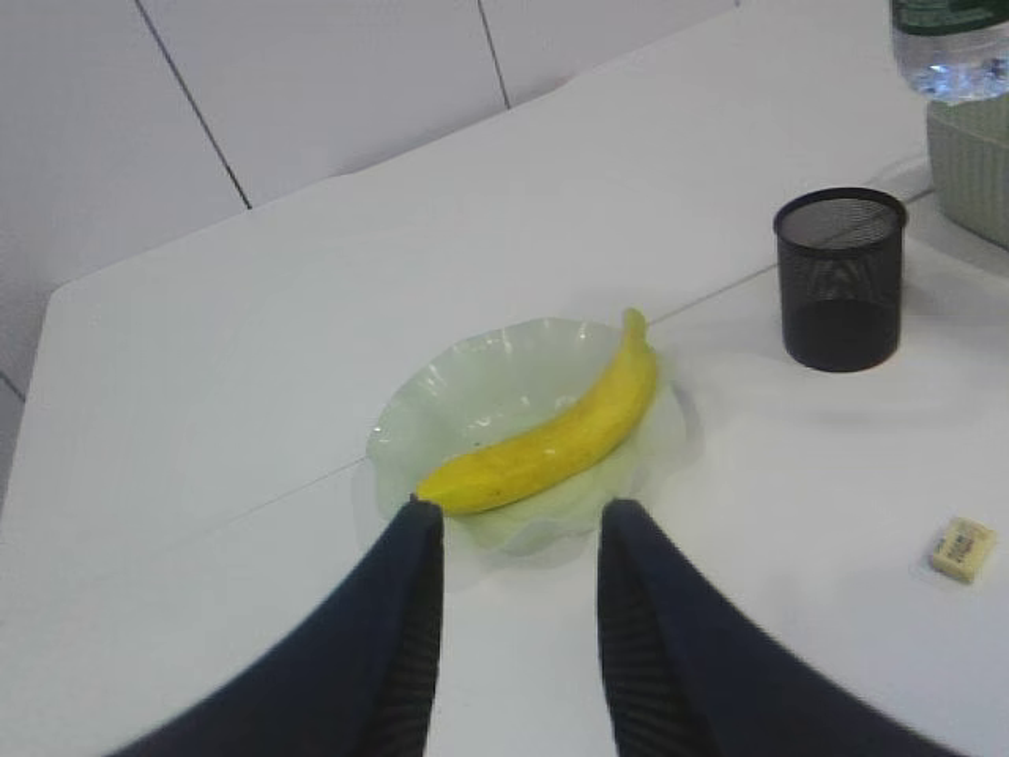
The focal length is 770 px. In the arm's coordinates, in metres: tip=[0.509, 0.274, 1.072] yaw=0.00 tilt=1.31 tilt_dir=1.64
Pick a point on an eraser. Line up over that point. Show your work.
Eraser: pixel (962, 548)
Spot straight below the gripper: below the image
Error right in the image ≈ 0.176 m
Error up in the image ≈ 0.199 m
Image right, in the arm's axes = (cos(yaw), sin(yaw)) = (cos(0.00), sin(0.00)) = (1.000, 0.000)
Image up, in the arm's axes = (-sin(yaw), cos(yaw)) = (0.000, 1.000)
Move = error right · image right + error up · image up = 0.176 · (1.000, 0.000) + 0.199 · (0.000, 1.000) = (0.176, 0.199) m
Goal = tip + move = (0.509, 0.274) + (0.176, 0.199) = (0.685, 0.473) m
Distance to move = √(0.176² + 0.199²) = 0.266 m
Already lined up (within 0.02 m)? 0.266 ≥ 0.02, so no
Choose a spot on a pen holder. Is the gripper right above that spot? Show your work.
Pen holder: pixel (841, 276)
Spot straight below the gripper: below the image
Error right in the image ≈ 0.166 m
Error up in the image ≈ 0.360 m
Image right, in the arm's axes = (cos(yaw), sin(yaw)) = (cos(0.00), sin(0.00)) = (1.000, 0.000)
Image up, in the arm's axes = (-sin(yaw), cos(yaw)) = (0.000, 1.000)
Move = error right · image right + error up · image up = 0.166 · (1.000, 0.000) + 0.360 · (0.000, 1.000) = (0.166, 0.360) m
Goal = tip + move = (0.509, 0.274) + (0.166, 0.360) = (0.675, 0.634) m
Distance to move = √(0.166² + 0.360²) = 0.396 m
Lined up (within 0.02 m)? 0.396 ≥ 0.02, so no
